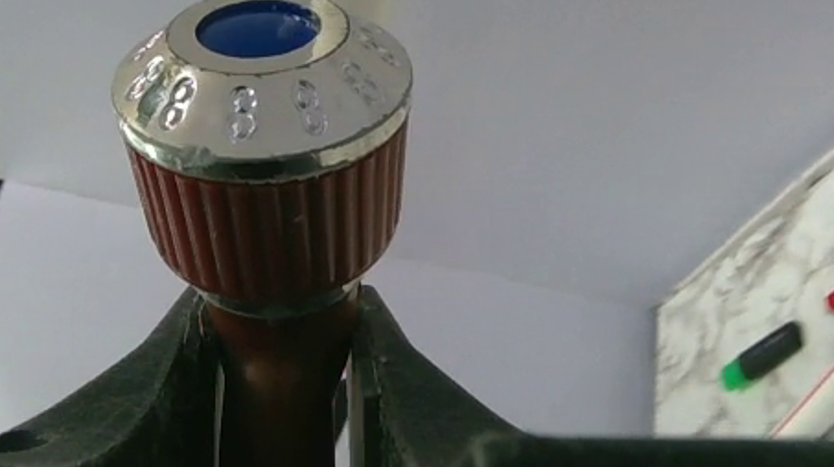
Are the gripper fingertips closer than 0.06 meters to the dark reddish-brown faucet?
nope

